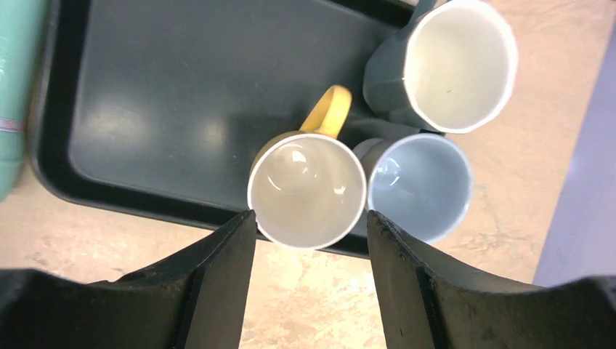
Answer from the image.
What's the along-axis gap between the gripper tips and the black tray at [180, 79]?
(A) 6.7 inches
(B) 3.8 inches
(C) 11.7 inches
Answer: (A) 6.7 inches
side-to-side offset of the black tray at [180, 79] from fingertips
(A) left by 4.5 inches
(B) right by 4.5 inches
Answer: (A) left by 4.5 inches
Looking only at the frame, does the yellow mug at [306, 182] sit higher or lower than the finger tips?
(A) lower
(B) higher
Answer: (B) higher
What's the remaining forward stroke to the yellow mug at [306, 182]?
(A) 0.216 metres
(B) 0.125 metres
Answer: (B) 0.125 metres
